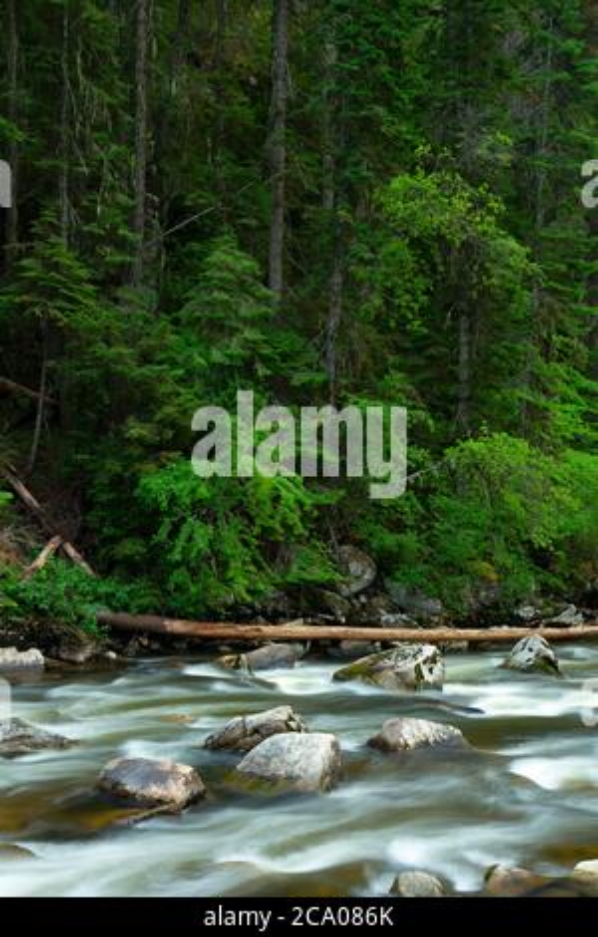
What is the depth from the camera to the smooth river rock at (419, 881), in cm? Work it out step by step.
Edge pixels: (389, 888), (449, 888)
True span across the line of sight ≈ 35.3 cm
Apparent span = 449 - 389 = 60 px
Focal length ≈ 980 px
Distance = focal length * true span / apparent span = 980 * 35.3 / 60 = 576.6 cm
